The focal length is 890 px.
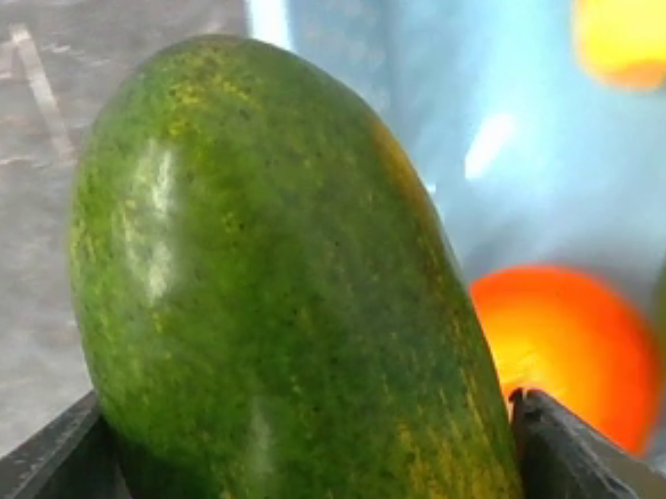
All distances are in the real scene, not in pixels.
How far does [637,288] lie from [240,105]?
22.0 centimetres

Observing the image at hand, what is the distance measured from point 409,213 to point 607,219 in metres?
0.204

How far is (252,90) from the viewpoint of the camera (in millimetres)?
110

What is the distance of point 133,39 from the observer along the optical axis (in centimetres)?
37.8

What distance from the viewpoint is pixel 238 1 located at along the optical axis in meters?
0.357

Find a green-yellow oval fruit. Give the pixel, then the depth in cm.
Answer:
[290, 365], 10.4 cm

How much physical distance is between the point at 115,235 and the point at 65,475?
0.029 meters

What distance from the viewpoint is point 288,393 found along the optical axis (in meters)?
0.105

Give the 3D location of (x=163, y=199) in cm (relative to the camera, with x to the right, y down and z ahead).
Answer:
(-2.0, -0.6, 10.5)

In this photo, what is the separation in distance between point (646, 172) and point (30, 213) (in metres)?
0.262

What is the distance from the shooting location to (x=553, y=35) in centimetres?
30.6

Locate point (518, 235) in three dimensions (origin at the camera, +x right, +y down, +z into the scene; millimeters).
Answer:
(65, -5, 312)

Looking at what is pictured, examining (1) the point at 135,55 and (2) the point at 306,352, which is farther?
(1) the point at 135,55

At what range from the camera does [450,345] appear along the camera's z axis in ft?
0.367

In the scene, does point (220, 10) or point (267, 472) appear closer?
point (267, 472)

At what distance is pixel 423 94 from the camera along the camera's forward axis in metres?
0.325

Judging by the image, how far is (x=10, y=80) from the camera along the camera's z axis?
1.327 feet

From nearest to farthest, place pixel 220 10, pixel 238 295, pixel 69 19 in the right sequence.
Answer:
pixel 238 295
pixel 220 10
pixel 69 19
